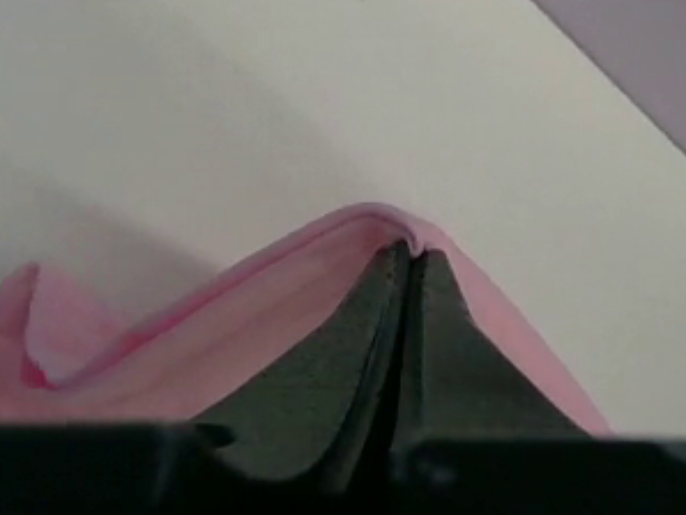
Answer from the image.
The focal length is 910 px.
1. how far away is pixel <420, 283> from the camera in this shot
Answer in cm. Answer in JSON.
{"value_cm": 12.2}
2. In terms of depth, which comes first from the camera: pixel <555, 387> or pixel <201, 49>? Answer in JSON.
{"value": "pixel <201, 49>"}
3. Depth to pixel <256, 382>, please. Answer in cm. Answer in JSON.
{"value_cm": 9.2}
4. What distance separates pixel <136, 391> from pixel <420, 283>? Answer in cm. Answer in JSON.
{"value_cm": 15.7}
